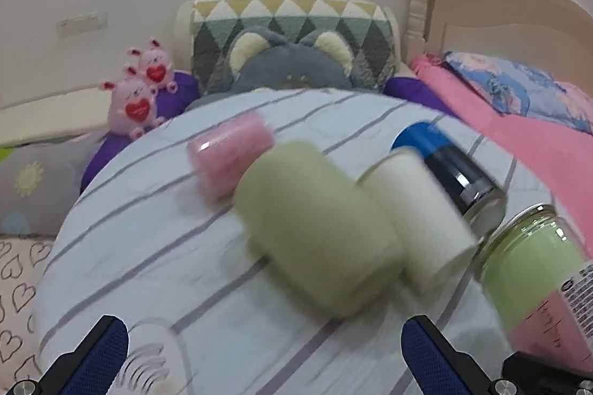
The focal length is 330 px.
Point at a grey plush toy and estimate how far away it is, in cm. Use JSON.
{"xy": [297, 64], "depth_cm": 83.6}
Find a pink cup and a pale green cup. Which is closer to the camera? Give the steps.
Pink cup: at (230, 157), depth ~ 26.2 cm
Pale green cup: at (318, 230), depth ~ 18.4 cm
Comparison: 18.4 < 26.2
Closer to the camera: pale green cup
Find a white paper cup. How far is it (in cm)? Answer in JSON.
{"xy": [420, 219], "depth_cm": 19.9}
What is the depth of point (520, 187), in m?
0.300
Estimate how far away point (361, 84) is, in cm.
93.4
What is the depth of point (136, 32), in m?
1.047
